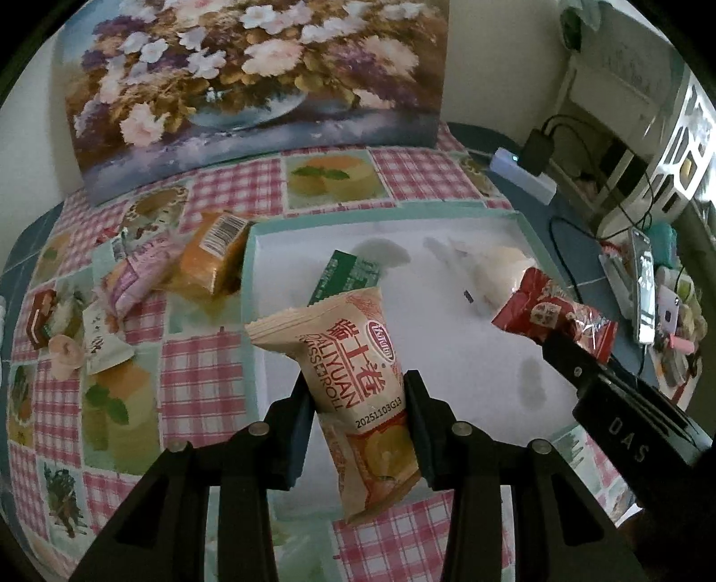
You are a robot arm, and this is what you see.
Prompt: What depth does the camera see the red bag at 555,318 at? Use a full sentence.
Response: The camera sees the red bag at 555,318 at a depth of 12.4 cm.

Prompt: How far does the camera sit from the orange packet at 215,255? Use a full sentence.
Response: The picture puts the orange packet at 215,255 at a depth of 19.7 cm.

Prompt: In this picture, how far from the camera is the pink-purple packet at 134,278? Use a full sentence.
Response: Measured from the camera, the pink-purple packet at 134,278 is 18.4 cm away.

Prompt: What's the distance to the beige Swiss-roll packet at 353,381 from the camera position? Use a full sentence.
Response: From where the picture was taken, the beige Swiss-roll packet at 353,381 is about 9.6 cm away.

Prompt: Please report the distance between the lens and the white tray at 447,323. Use a full sentence.
Response: The z-distance from the camera to the white tray at 447,323 is 22.2 cm.

Prompt: how far away is pixel 456,149 from the camera in this shot
Use a full sentence.
Response: The estimated depth of pixel 456,149 from the camera is 37.3 cm.

Prompt: In terms of distance to the camera, which is greater: the green packet at 347,276 or the flower painting at 251,90? Use a full sentence.
Response: Of the pair the green packet at 347,276 and the flower painting at 251,90, the one farther out is the flower painting.

